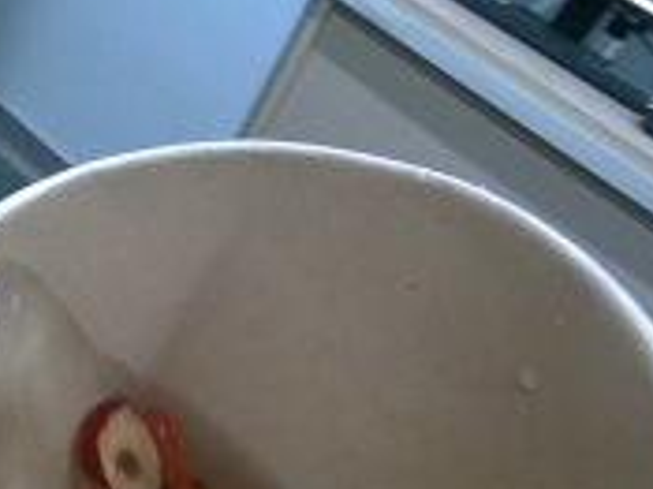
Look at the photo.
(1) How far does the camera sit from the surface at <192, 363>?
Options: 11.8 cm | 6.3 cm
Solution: 11.8 cm
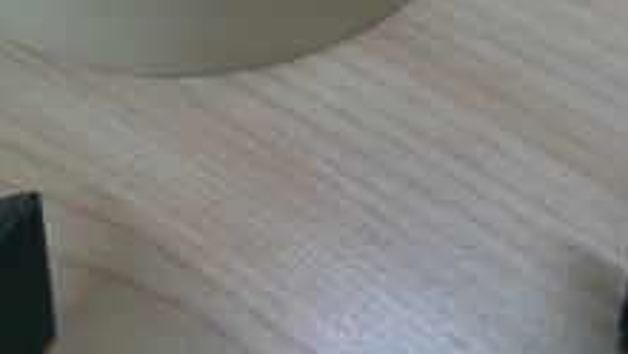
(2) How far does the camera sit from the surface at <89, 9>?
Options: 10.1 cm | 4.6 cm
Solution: 10.1 cm
